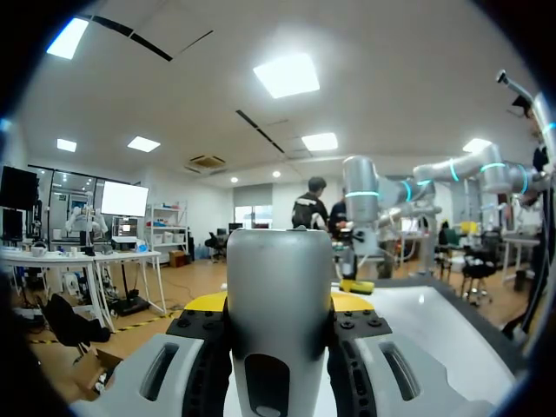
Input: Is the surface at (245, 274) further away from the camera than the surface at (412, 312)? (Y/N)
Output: N
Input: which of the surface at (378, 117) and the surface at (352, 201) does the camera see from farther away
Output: the surface at (378, 117)
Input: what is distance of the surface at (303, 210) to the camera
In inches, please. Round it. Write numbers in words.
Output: eighty-one inches
